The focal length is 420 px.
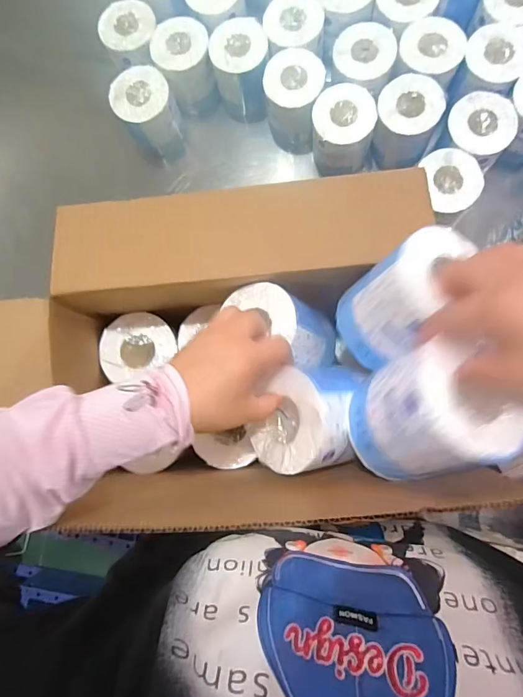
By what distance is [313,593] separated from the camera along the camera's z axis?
223 mm

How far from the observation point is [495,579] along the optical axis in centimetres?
25.3

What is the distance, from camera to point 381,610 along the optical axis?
0.22 metres

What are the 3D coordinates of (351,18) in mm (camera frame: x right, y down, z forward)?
(152, -559, 717)

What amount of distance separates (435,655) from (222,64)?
80.2cm

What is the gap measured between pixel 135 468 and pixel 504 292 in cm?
42.8

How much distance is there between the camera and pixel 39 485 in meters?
0.28

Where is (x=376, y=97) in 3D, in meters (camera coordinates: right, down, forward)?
(0.186, -0.405, 0.684)

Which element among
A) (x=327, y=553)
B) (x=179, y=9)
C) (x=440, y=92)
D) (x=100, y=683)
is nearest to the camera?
(x=100, y=683)

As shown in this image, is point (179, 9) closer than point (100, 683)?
No

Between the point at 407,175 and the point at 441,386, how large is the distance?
0.25 metres

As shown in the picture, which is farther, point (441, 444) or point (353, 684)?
point (441, 444)

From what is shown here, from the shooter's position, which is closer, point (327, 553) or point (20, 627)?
point (20, 627)

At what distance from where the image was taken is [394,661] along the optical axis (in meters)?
0.20

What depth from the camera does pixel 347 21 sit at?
0.71 metres

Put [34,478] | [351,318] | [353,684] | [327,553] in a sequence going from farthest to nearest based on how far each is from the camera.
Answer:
[351,318] > [34,478] > [327,553] > [353,684]

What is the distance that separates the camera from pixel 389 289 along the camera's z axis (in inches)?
13.53

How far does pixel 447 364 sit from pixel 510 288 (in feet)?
0.21

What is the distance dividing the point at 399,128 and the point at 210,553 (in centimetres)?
66.3

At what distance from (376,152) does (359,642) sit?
0.73 m

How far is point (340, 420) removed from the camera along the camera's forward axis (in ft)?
1.24

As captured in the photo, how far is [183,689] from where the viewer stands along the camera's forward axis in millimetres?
161

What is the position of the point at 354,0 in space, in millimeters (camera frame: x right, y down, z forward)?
(149, -558, 678)
